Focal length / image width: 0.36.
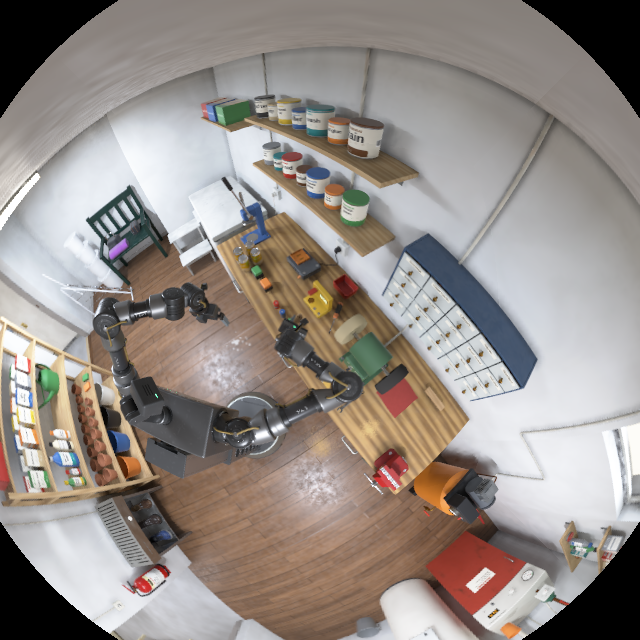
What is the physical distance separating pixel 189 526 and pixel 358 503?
169.0cm

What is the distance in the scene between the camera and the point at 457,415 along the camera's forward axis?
1075 mm

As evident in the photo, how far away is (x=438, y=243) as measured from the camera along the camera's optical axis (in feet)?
2.324

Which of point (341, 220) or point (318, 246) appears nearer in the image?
point (341, 220)

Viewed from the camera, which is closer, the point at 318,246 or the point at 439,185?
the point at 439,185

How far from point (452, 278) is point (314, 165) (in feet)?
2.995

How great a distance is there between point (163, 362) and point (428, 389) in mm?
2442

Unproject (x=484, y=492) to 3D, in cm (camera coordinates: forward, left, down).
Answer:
(79.5, -94.9, 99.5)

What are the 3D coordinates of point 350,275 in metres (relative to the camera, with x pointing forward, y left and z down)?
(1.438, -0.196, -0.286)

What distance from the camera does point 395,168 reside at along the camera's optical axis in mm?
591

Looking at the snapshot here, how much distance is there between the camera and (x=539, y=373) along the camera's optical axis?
0.540 meters

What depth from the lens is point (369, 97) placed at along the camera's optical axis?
1.665ft

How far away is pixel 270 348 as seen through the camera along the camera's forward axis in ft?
6.954

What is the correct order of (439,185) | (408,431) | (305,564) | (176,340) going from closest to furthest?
(439,185) → (408,431) → (305,564) → (176,340)

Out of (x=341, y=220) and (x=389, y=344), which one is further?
(x=389, y=344)

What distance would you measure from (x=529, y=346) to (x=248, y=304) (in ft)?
7.585

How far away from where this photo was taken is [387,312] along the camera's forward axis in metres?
1.305

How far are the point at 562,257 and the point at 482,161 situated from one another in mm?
333

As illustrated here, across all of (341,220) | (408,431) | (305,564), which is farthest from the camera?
(305,564)

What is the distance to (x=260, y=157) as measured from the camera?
4.753 feet

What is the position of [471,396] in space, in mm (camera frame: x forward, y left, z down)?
(748, -616, 311)

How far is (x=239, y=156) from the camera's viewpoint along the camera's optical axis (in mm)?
1775

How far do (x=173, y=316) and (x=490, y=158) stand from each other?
3.319 feet
